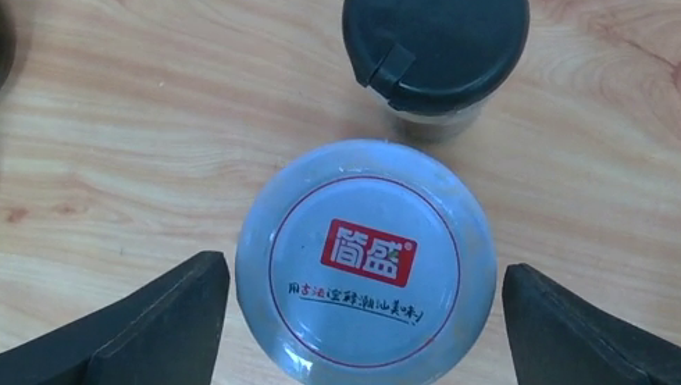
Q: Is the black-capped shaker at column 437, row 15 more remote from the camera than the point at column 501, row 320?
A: No.
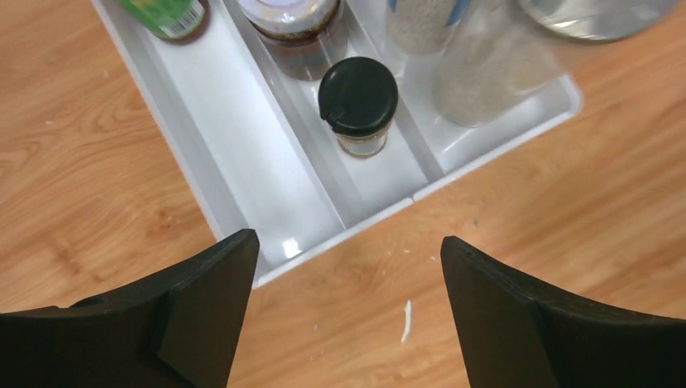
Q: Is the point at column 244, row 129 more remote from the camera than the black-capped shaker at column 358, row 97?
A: Yes.
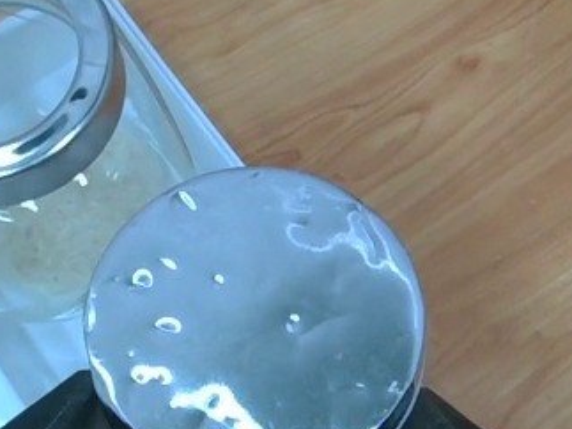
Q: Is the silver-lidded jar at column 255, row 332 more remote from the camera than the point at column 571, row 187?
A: No.
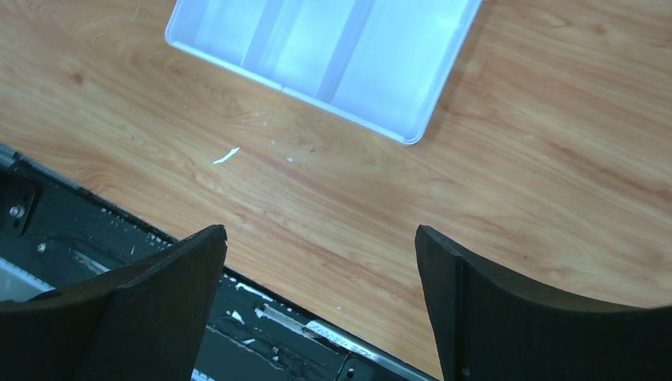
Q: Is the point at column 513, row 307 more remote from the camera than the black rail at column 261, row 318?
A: No.
